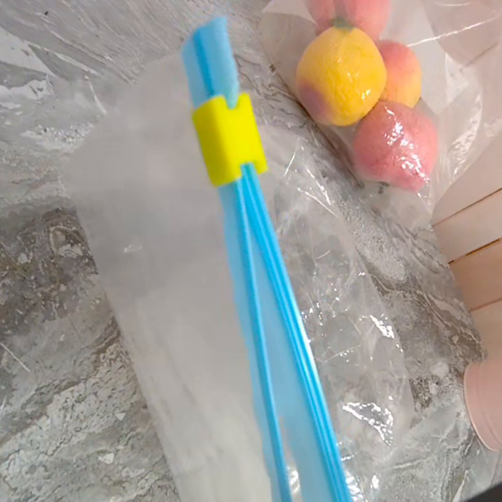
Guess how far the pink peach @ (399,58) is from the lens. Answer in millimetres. ~425 mm
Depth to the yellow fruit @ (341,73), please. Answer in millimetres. ~385 mm
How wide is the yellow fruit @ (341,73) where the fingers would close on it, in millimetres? ~73 mm
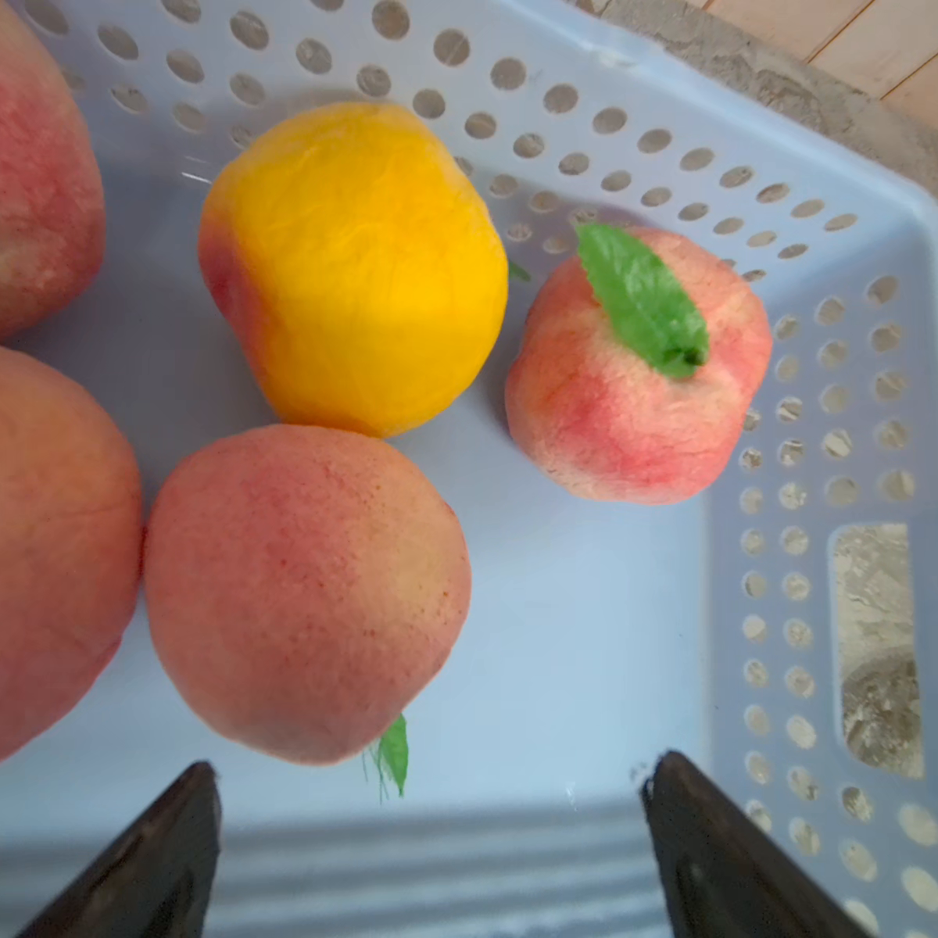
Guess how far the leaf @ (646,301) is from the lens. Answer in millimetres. ~130 mm
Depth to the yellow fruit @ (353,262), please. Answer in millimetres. ~100 mm
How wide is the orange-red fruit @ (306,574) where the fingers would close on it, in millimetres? ~64 mm
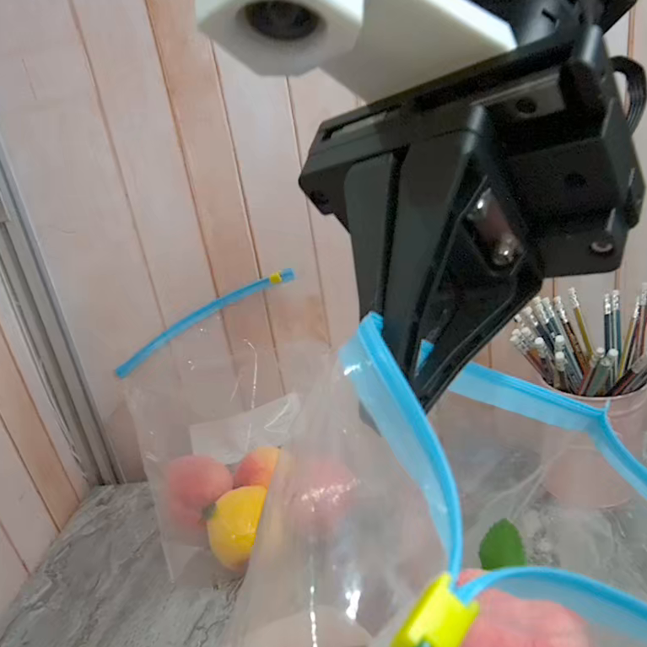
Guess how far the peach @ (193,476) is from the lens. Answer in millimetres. ~550 mm
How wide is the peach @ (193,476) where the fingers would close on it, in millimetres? ~62 mm
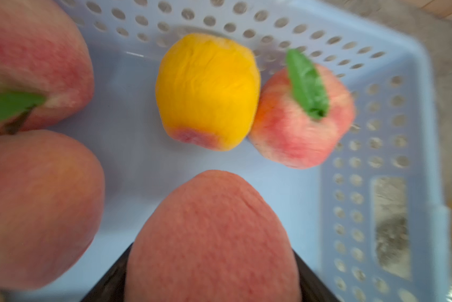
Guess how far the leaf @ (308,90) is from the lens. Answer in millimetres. ~115 mm
